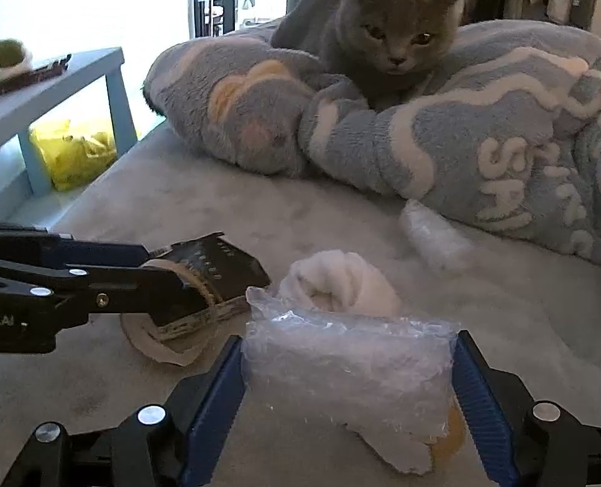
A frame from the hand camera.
The camera sees the surface at (504, 39) at a depth of 0.290 m.
From where the picture was taken, the surface at (363, 198) is about 0.316 m away.
Weighing the surface at (526, 105) against the surface at (416, 81) for camera distance, the nearer is the surface at (526, 105).
The camera depth at the surface at (312, 355) is 0.101 m.
